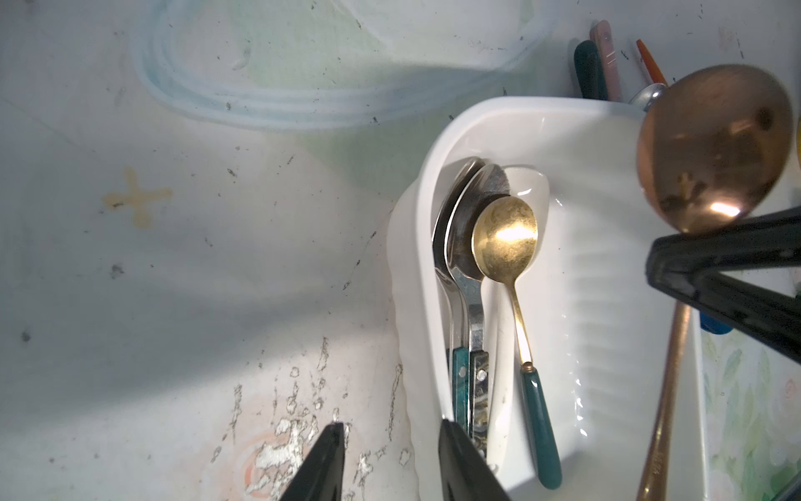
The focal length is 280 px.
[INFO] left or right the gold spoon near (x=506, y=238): right
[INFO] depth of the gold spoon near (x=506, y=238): 6.0 inches
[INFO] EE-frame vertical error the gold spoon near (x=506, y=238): 1.2 inches up
